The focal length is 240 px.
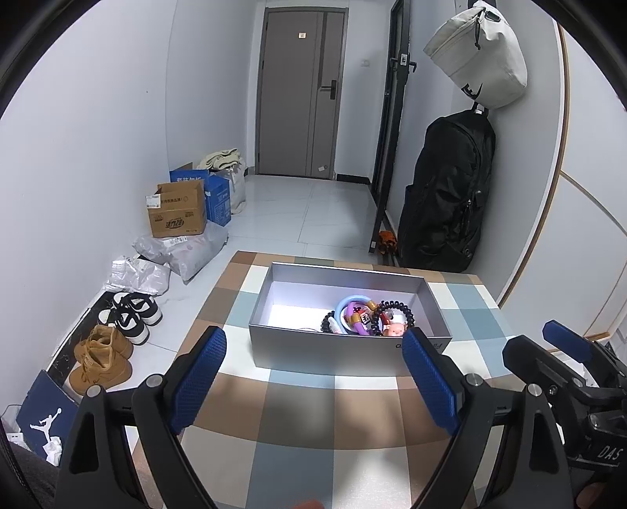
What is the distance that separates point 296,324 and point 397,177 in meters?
1.300

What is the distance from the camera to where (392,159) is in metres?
0.919

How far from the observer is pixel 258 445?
0.151 m

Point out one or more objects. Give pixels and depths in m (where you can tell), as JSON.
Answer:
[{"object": "grey door", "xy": [300, 90], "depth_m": 1.891}, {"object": "checkered tablecloth", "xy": [298, 423], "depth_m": 0.172}, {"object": "black backpack", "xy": [447, 192], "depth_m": 0.450}, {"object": "grey open box", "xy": [337, 354], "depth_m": 0.196}, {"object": "white bag", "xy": [482, 55]}]

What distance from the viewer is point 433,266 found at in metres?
0.544

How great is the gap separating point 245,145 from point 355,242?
1661 millimetres

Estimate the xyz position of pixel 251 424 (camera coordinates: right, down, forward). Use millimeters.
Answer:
(-51, 131, 167)

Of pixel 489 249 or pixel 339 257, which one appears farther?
pixel 339 257

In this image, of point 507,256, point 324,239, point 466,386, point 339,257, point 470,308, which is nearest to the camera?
point 466,386

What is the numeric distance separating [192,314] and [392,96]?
2119 mm

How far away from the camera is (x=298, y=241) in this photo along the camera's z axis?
1276 millimetres

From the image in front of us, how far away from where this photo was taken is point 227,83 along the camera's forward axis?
1424mm

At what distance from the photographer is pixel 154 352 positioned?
24.76 inches

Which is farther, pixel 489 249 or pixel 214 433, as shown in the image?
pixel 489 249

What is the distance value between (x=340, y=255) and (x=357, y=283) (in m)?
0.933

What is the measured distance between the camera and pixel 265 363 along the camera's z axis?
21.2 centimetres

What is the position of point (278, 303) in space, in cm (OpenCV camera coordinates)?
(-4.1, 4.4, 28.9)

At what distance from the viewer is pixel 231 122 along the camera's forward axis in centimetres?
170.8
